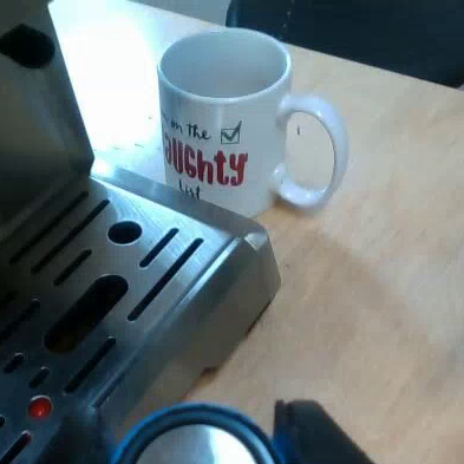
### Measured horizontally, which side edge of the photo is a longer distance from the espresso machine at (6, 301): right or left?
right

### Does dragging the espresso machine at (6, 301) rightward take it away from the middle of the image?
no

